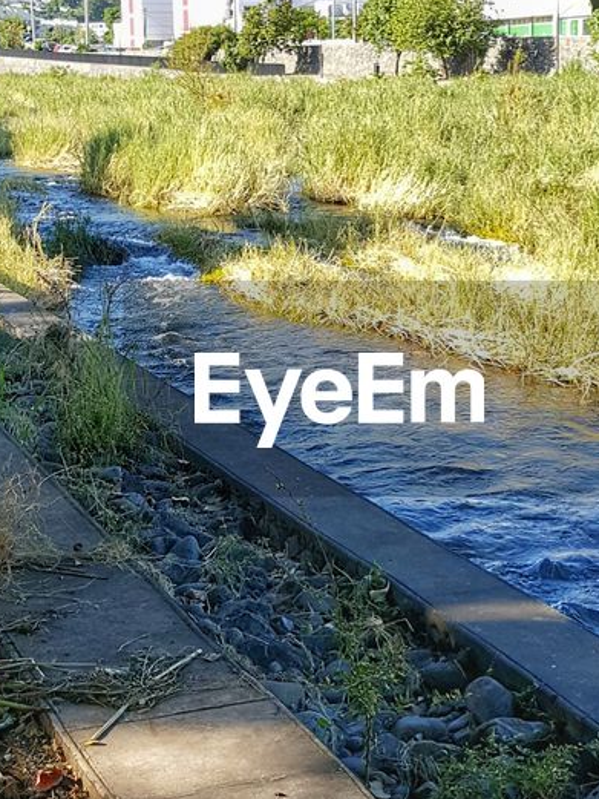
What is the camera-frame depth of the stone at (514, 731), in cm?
274.9
